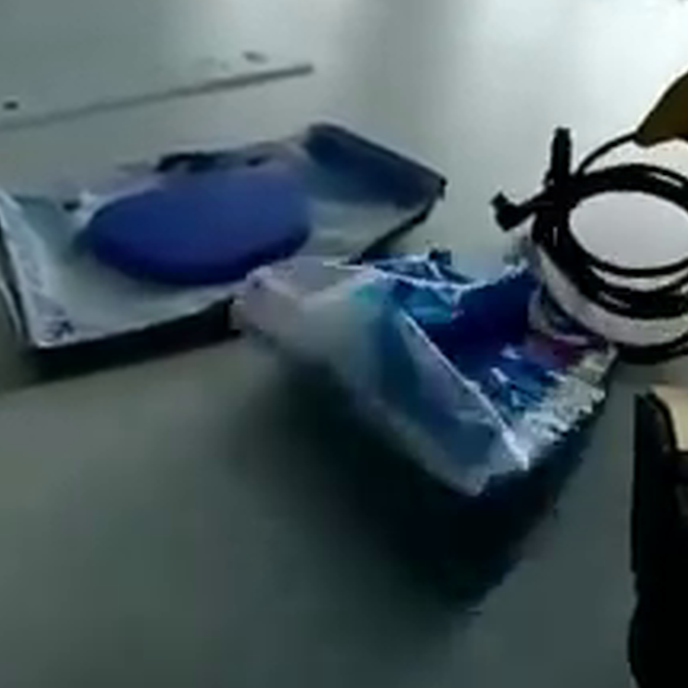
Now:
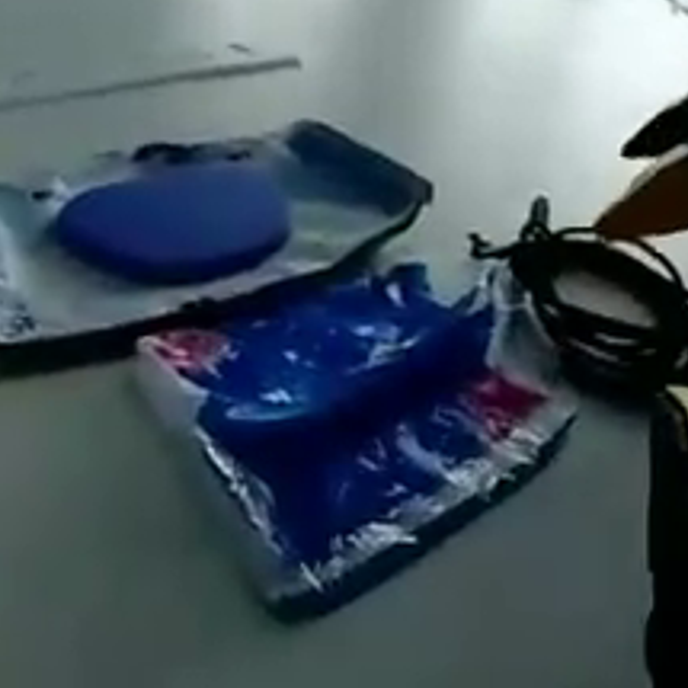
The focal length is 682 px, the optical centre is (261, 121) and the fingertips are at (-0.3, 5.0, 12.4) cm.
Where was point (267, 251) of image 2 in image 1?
[289, 249]
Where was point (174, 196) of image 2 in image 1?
[198, 202]
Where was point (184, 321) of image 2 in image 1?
[214, 319]
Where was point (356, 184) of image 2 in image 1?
[372, 182]
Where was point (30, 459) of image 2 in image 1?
[74, 454]
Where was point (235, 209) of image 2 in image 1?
[257, 211]
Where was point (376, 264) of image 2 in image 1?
[396, 255]
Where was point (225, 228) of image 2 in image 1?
[249, 230]
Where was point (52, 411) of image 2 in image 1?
[93, 409]
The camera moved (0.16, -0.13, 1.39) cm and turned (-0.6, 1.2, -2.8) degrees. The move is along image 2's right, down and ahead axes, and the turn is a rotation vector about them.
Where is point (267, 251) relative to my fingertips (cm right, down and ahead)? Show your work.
Same point in image 1: (289, 249)
Lens distortion: small
Corrected for the turn = (289, 249) rotated by (0.6, -1.2, 2.8) degrees = (269, 242)
Parallax in y = 242 - 251 = -9 px, too small to triangulate
Depth ≈ 28.5 cm
Right of the camera = (x - centre x) × depth / focal length = (267 - 261) × 28.5 / 682 = 0.3 cm
Down from the camera = (y - centre y) × depth / focal length = (251 - 121) × 28.5 / 682 = 5.4 cm
Offset = (right, down, depth) - fingertips = (0.3, 5.4, 28.5) - (-0.3, 5.0, 12.4) = (0.6, 0.4, 16.1) cm
If I closed now, would that point be between the fingertips? no
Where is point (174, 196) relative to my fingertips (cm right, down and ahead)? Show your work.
Same point in image 1: (198, 202)
Lens distortion: small
Corrected for the turn = (198, 202) rotated by (0.6, -1.2, 2.8) degrees = (180, 191)
Parallax in x = 180 - 174 = 6 px, too small to triangulate
Depth ≈ 30.9 cm
Right of the camera = (x - centre x) × depth / focal length = (174 - 261) × 30.9 / 682 = -3.9 cm
Down from the camera = (y - centre y) × depth / focal length = (196 - 121) × 30.9 / 682 = 3.4 cm
Offset = (right, down, depth) - fingertips = (-3.9, 3.4, 30.9) - (-0.3, 5.0, 12.4) = (-3.6, -1.6, 18.5) cm
If I closed now, would that point be between the fingertips? no
